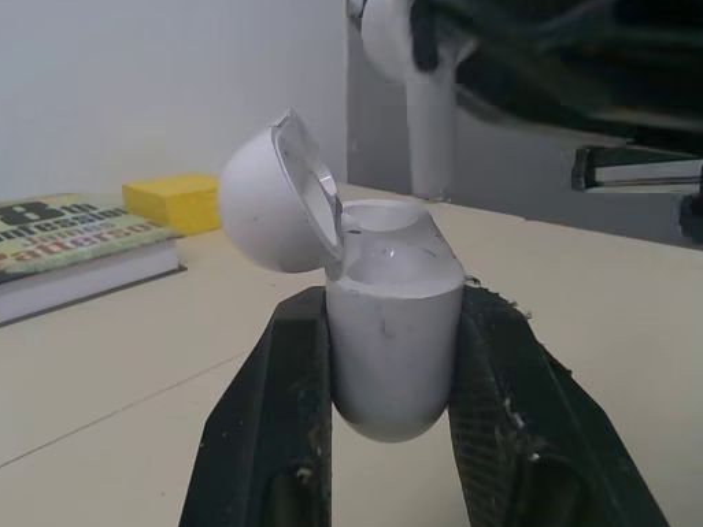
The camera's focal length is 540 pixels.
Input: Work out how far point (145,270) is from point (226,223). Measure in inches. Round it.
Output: ~16 inches.
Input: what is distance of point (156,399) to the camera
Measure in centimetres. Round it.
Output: ~29 centimetres.
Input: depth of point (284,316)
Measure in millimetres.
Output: ~80 millimetres.
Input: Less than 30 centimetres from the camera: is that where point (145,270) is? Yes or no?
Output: No.
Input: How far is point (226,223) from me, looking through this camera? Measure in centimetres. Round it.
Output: ~7 centimetres.
